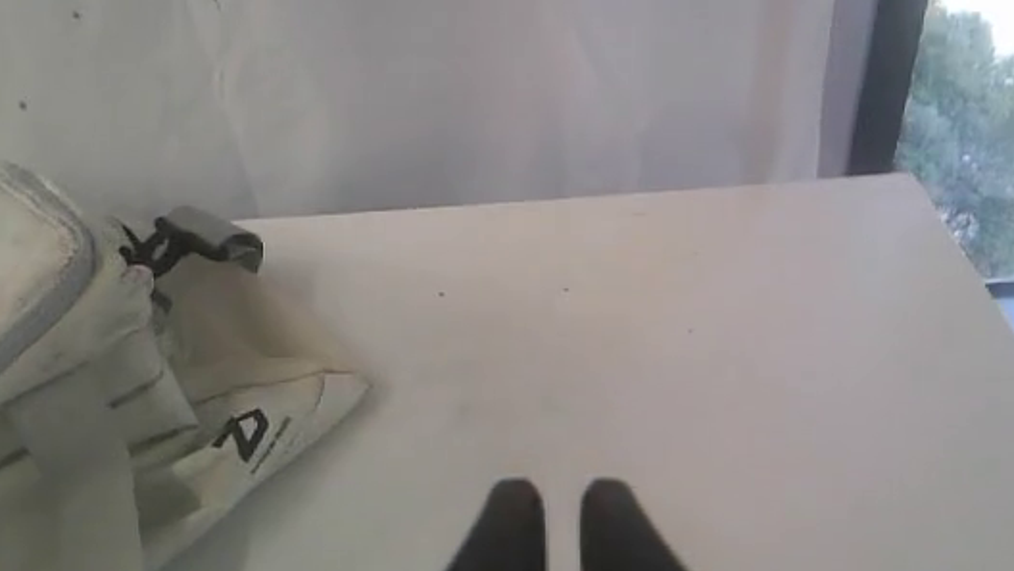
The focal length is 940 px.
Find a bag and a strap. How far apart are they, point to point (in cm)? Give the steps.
Bag: at (120, 379), depth ≈ 46.8 cm
Strap: at (64, 422), depth ≈ 44.2 cm
Offset in the image plane ≈ 2.3 cm
Depth offset = 46.8 - 44.2 = 2.6 cm
Distance = √(offset in the image plane² + depth offset²) = √(2.3² + 2.6²) = 3.5 cm
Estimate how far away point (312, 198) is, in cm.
77.1
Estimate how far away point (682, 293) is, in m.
0.63
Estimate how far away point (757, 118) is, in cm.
75.3
